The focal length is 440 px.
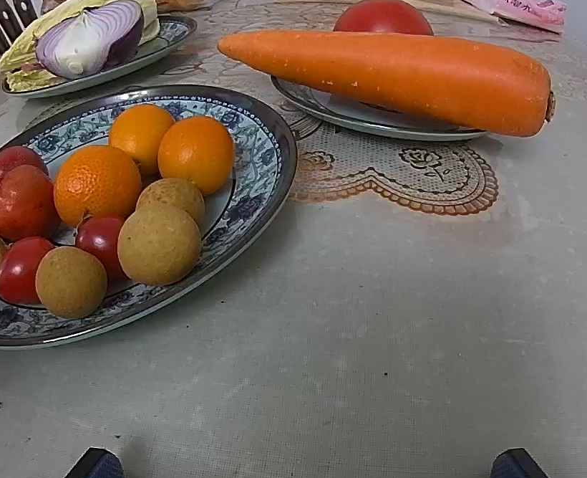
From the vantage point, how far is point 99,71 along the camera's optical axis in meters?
0.290

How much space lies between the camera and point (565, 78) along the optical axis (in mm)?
346

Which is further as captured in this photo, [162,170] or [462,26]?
[462,26]

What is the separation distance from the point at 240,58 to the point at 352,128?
0.269ft

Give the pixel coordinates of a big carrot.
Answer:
(394, 71)

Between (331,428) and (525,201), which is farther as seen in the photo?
(525,201)

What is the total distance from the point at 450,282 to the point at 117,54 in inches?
11.00

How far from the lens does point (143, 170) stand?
17.7 cm

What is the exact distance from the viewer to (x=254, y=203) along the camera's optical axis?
0.543 feet

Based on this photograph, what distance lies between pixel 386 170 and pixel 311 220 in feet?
0.174

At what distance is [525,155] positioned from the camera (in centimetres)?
22.6

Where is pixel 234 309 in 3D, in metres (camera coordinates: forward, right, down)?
(0.146, -0.020, 0.024)

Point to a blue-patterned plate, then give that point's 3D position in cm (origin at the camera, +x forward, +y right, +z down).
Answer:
(264, 168), at (18.3, -1.2, -3.0)

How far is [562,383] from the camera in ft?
0.396

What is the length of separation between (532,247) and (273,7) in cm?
42.5

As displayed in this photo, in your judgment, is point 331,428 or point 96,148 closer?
point 331,428

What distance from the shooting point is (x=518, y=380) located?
12.3cm

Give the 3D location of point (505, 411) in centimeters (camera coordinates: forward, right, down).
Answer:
(11.5, 6.5, 5.0)

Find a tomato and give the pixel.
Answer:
[382, 16]

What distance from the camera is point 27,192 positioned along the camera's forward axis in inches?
5.87
